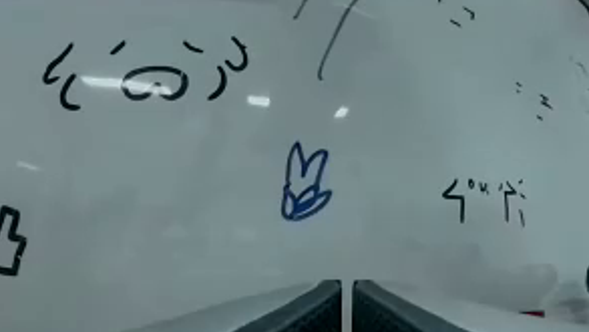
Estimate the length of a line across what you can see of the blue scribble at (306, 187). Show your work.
Physical size: about 2.9 cm
Edges: (306, 155), (306, 218)
Size in pixels = 218 - 155 = 63 px
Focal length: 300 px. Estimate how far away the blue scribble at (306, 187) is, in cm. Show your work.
Distance = focal length * physical size / size in pixels = 300 * 2.9 / 63 = 13.8 cm
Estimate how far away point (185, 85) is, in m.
0.131
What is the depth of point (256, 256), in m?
0.120
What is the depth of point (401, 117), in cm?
18.1
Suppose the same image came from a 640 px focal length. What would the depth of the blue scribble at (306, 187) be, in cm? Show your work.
Distance = focal length * physical size / size in pixels = 640 * 2.9 / 63 = 29.5 cm
